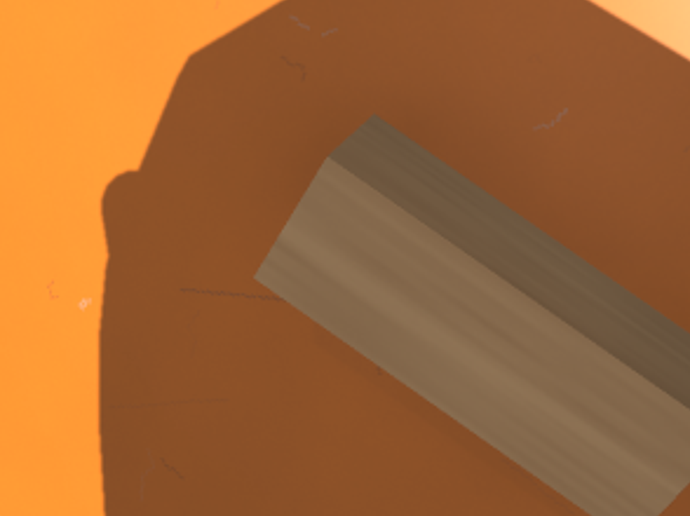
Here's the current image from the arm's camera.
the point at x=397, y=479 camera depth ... 21 cm.
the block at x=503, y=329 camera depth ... 16 cm.
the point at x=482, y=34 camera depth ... 17 cm.
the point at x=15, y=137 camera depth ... 21 cm.
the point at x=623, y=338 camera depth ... 16 cm.
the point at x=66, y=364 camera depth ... 23 cm.
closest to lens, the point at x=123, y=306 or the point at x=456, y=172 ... The point at x=456, y=172.
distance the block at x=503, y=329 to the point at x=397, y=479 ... 6 cm.
